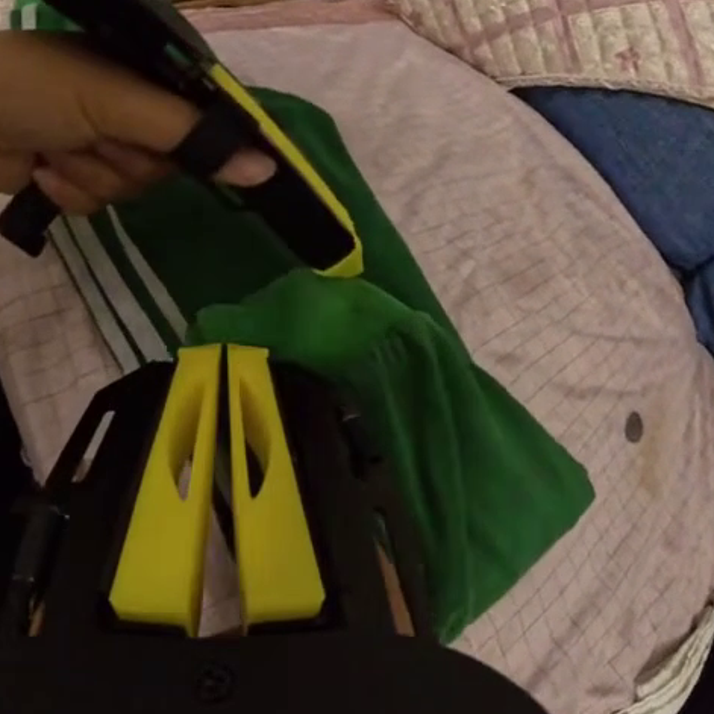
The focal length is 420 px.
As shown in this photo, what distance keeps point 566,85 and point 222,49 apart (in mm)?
569

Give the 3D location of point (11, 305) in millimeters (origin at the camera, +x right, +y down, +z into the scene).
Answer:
(-281, -44, 268)

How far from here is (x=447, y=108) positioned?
61.0 centimetres

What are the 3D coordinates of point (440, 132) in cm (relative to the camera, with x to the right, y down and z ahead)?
(13.3, -31.5, 56.5)

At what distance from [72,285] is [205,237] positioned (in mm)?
119

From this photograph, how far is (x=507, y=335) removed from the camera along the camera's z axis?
0.423 m

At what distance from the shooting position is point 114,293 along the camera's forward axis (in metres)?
0.271

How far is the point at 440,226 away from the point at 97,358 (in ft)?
1.224

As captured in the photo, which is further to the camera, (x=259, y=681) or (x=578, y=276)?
(x=578, y=276)

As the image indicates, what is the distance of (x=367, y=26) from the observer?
70.1cm

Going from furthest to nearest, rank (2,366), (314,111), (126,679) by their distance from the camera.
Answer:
(314,111) > (2,366) > (126,679)

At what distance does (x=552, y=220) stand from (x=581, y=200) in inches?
4.69

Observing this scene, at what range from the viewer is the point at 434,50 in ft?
2.357

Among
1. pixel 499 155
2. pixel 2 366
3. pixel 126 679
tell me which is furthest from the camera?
pixel 499 155

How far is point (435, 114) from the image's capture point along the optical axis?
58.8cm

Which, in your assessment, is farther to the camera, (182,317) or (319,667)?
(182,317)

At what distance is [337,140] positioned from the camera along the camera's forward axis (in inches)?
17.09

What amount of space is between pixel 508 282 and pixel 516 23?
0.526m

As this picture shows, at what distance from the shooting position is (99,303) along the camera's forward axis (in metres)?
0.274

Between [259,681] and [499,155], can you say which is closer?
[259,681]

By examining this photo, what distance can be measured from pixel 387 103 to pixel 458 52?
12.55 inches

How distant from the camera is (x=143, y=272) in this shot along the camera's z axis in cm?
28.8

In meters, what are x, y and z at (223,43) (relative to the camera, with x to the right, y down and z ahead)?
(-0.182, -0.502, 0.542)
